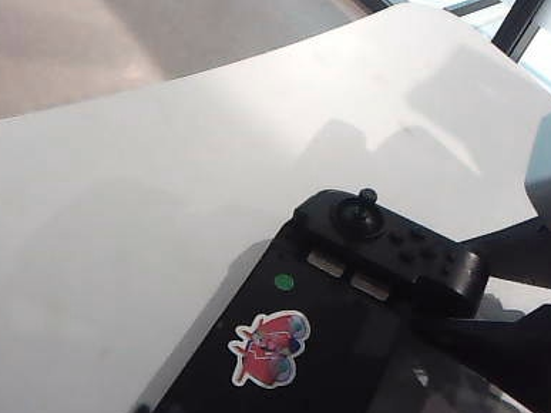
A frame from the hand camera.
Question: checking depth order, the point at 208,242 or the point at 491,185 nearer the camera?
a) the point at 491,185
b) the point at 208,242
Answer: b

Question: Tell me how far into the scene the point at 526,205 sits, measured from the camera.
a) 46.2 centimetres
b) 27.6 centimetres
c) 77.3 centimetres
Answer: a

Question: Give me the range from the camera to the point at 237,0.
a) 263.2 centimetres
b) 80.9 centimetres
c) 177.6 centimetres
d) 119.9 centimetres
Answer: c

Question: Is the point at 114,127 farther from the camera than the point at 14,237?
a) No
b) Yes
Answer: b

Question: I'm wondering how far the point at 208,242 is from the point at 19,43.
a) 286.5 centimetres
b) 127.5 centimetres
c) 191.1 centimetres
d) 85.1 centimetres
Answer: b

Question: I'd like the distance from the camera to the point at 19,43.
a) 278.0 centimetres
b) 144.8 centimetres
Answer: b

